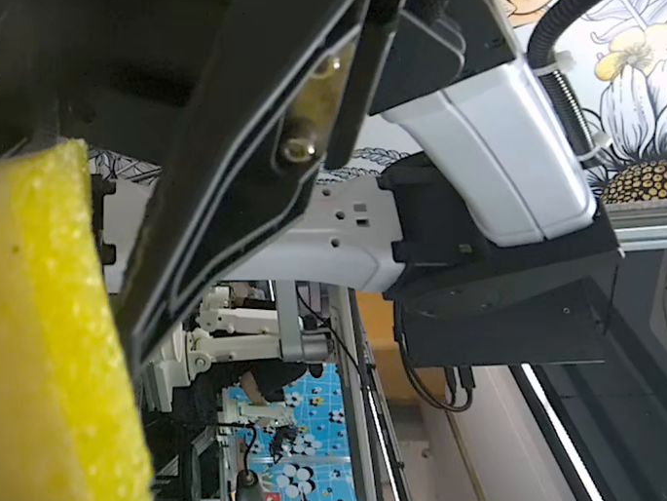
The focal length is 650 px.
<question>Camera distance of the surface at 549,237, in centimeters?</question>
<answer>about 45.2 cm</answer>
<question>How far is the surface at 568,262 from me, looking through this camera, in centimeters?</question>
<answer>about 45.5 cm</answer>
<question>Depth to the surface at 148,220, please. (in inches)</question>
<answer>about 3.8 in</answer>
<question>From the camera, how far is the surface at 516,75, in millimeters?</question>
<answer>about 325 mm</answer>
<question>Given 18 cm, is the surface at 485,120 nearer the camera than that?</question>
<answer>no</answer>
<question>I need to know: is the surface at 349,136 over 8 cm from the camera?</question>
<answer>yes</answer>
